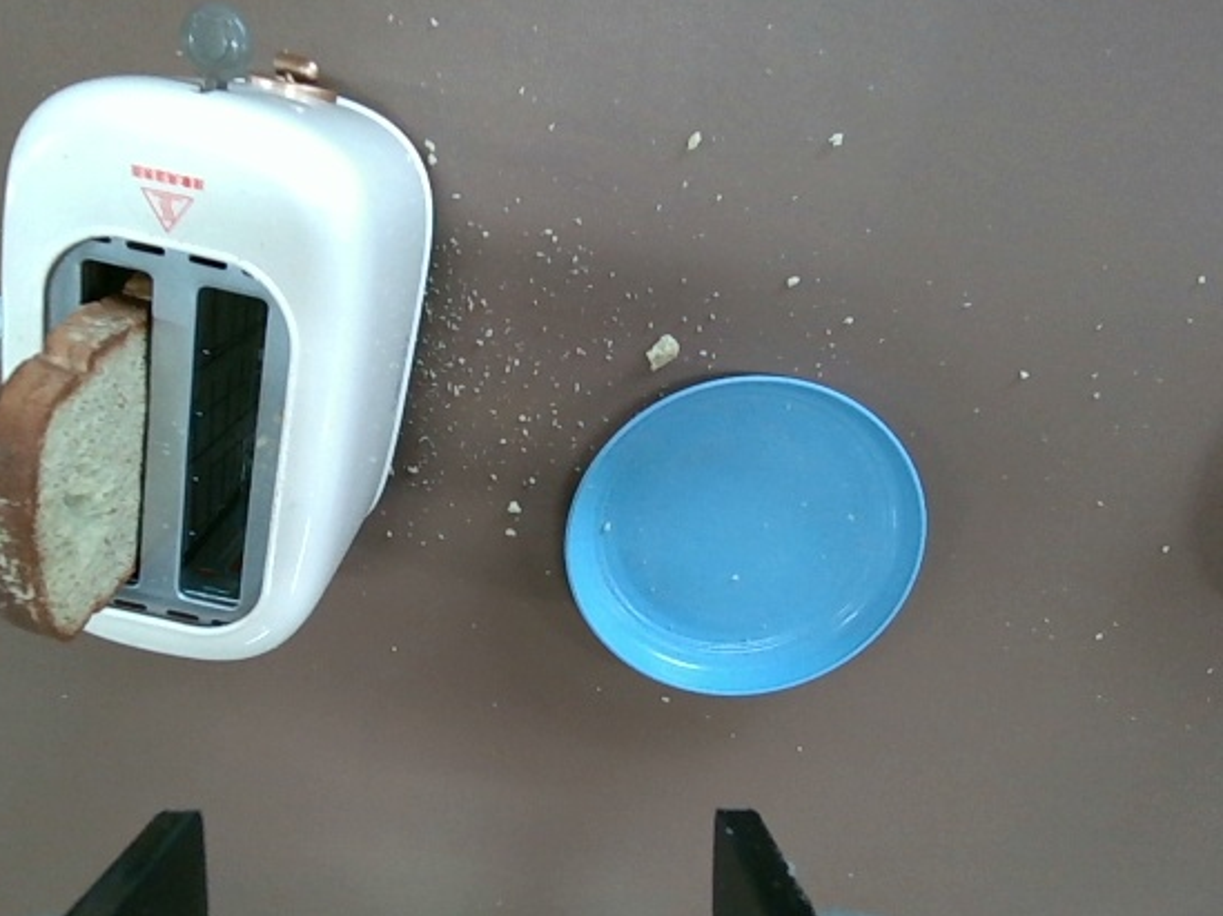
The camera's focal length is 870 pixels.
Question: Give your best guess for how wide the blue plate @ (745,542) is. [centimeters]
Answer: Approximately 19.8 centimeters

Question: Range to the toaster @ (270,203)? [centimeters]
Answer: Approximately 28.5 centimeters

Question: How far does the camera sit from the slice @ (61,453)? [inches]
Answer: Approximately 10.6 inches

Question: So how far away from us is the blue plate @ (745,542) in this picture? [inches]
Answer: Approximately 19.6 inches

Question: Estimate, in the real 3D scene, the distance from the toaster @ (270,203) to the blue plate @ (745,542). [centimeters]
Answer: Approximately 32.6 centimeters

